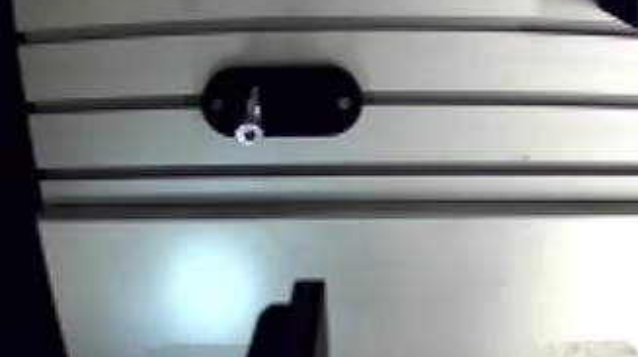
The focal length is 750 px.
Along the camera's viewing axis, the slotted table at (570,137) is 492 mm out.
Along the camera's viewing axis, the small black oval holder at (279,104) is 472 mm out.
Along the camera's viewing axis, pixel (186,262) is 525 mm out.
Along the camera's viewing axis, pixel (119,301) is 539 mm out.
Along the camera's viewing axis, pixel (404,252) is 517 mm out.
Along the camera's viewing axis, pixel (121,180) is 519 mm out.
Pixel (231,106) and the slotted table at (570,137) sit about 229 mm from each other.
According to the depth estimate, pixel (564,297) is 528 mm from the camera.
